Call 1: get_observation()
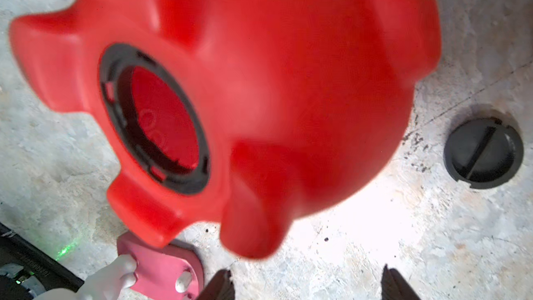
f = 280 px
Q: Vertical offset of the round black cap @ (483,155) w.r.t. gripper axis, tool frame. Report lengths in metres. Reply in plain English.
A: In the gripper's frame, the round black cap @ (483,155)'s up/down displacement from the approach line is 0.012 metres up.
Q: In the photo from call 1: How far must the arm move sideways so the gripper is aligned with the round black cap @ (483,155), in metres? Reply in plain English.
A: Taken left-right from the claw, the round black cap @ (483,155) is located 0.093 metres right.
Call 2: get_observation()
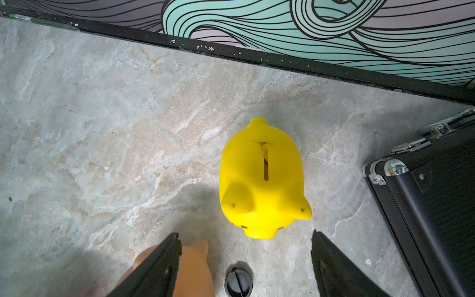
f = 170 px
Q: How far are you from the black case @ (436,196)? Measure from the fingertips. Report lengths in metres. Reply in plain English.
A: The black case @ (436,196) is located 0.241 metres from the end effector's fingertips.
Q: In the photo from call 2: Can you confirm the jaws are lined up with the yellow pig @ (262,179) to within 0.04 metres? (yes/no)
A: Yes.
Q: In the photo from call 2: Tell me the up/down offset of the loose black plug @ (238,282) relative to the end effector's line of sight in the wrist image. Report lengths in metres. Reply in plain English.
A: On the wrist cam picture, the loose black plug @ (238,282) is away from where the fingers aim, vertically, by 0.166 metres down.
